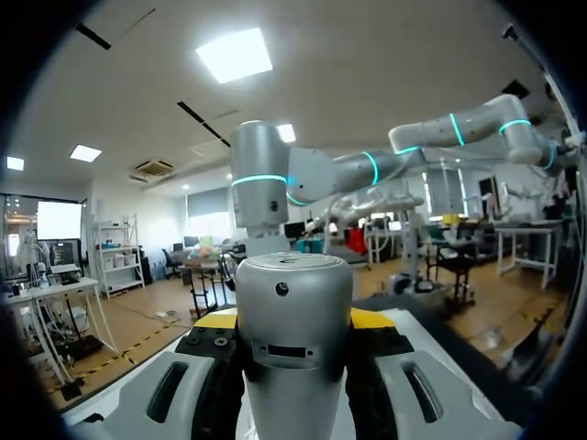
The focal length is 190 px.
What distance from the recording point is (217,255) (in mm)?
2123

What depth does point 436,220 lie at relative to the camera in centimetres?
423.1

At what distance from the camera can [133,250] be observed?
3.465 meters

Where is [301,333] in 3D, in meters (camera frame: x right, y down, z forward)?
(0.001, 0.041, 0.067)

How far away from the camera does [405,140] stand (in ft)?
1.538

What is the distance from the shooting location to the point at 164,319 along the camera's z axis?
1940 millimetres

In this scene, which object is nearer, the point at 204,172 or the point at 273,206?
the point at 273,206

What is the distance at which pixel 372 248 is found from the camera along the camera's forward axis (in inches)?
185.19

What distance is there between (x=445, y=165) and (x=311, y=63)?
415.2 centimetres

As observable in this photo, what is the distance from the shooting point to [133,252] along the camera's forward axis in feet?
11.387

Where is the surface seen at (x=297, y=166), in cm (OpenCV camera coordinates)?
(-0.1, -10.7, 33.4)

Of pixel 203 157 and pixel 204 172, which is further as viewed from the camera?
pixel 204 172

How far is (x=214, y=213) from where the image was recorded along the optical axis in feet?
16.566

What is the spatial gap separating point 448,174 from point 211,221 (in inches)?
254.24

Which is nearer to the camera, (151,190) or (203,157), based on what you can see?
(203,157)

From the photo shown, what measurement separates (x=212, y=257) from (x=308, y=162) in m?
1.999

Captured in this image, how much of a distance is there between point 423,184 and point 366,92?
366.9cm

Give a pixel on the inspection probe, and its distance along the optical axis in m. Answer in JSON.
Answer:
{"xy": [295, 321], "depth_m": 0.068}
